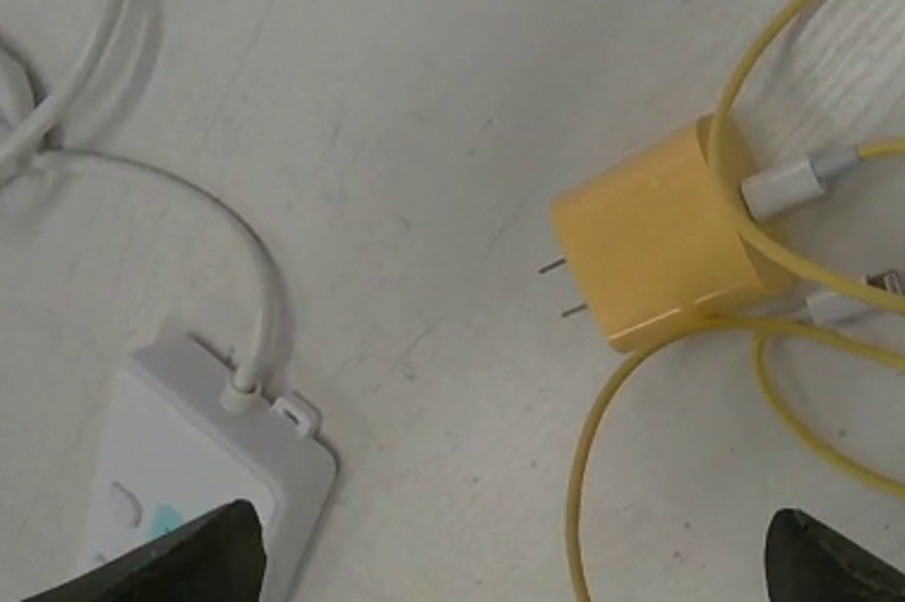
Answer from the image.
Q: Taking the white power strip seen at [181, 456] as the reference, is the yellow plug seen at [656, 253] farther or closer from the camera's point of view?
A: closer
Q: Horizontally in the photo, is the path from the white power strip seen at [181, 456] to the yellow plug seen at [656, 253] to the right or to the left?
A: right
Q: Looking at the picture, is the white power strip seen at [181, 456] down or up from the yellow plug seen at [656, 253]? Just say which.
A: down
